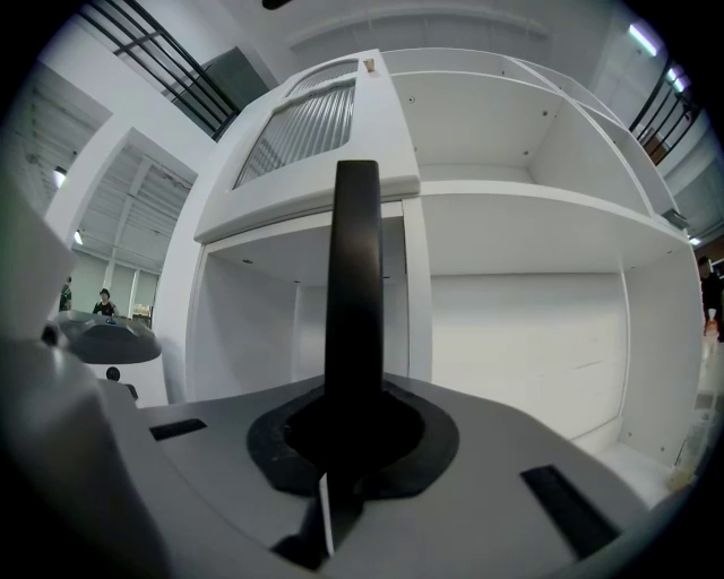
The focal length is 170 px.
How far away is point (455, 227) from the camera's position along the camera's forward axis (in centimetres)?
16.4

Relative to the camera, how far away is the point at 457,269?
1.006 ft

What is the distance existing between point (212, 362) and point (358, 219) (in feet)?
0.903

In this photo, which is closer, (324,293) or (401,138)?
(401,138)

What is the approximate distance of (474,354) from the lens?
0.301m

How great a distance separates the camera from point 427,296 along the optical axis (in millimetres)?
108

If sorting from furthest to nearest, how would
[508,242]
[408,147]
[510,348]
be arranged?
[510,348], [508,242], [408,147]

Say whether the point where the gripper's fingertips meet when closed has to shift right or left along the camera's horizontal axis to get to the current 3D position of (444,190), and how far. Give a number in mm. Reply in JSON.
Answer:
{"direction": "right", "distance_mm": 73}

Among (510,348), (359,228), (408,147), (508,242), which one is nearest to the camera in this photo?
(359,228)

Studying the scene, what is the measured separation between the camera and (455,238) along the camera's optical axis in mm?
187

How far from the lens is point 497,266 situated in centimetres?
27.3

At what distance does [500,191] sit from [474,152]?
40.8 cm

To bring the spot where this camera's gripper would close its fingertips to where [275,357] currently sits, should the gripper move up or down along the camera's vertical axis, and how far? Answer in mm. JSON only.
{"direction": "down", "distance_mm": 91}

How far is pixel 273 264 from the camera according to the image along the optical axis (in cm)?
24.2

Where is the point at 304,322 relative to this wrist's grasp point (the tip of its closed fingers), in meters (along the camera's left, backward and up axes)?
(0.126, -0.279, -0.030)

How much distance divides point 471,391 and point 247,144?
0.637m

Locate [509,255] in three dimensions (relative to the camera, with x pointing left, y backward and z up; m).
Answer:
(-0.233, -0.218, 0.051)

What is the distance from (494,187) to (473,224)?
49 millimetres

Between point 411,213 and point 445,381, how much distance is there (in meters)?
0.338

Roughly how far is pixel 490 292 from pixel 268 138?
0.511 metres

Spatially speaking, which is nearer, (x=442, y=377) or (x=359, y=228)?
(x=359, y=228)

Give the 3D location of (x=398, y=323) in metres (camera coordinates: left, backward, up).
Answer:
(-0.075, -0.335, -0.074)

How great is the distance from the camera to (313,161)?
143 mm

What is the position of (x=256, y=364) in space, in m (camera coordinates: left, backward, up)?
(0.189, -0.264, -0.139)

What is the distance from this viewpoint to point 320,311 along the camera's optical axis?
0.382 m

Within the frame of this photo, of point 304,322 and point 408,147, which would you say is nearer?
point 408,147

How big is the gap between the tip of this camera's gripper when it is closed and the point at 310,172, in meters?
0.170
